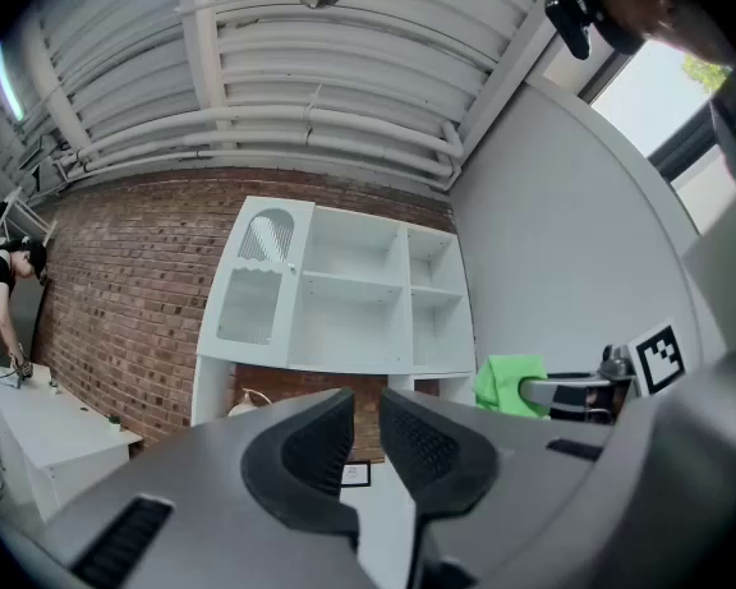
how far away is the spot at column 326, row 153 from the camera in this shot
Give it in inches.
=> about 45.2 in
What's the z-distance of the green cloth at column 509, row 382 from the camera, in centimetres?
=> about 18.6 cm
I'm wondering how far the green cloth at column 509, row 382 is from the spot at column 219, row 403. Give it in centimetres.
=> about 90.3 cm
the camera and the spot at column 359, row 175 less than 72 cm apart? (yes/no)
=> no
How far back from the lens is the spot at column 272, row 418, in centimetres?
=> about 6.5 cm
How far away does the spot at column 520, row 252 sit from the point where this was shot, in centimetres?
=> about 89.4 cm
